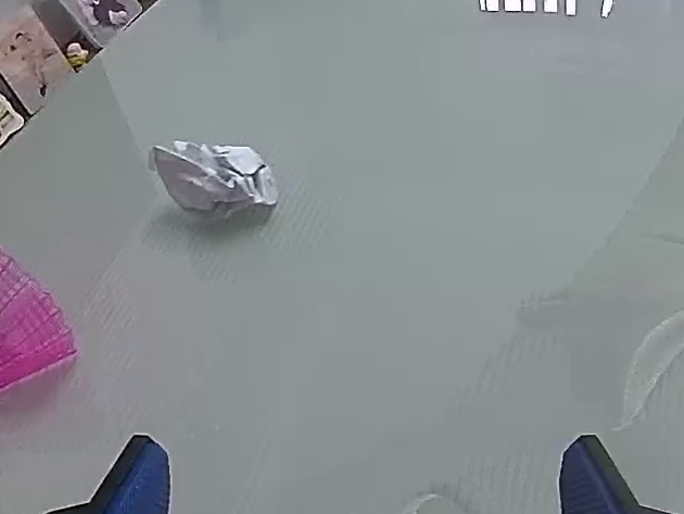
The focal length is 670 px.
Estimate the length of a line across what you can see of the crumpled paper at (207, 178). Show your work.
Real size ≈ 4.7 cm
Opposite edges: (157, 178), (275, 178)
Size in the image = 275 - 157 = 118 px
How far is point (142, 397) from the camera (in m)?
0.211
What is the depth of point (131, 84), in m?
0.373
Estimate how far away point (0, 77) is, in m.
1.108
